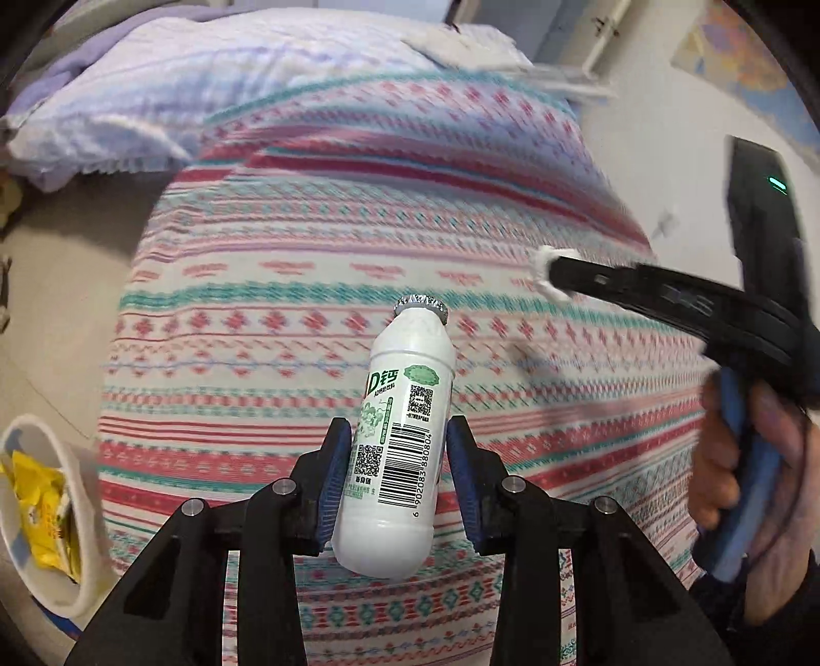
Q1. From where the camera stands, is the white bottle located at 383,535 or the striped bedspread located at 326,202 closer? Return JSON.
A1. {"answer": "white bottle"}

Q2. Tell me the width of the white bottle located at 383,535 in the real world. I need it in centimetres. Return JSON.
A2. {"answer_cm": 2.8}

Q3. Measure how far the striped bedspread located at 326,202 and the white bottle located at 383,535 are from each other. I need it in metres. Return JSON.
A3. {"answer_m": 0.294}

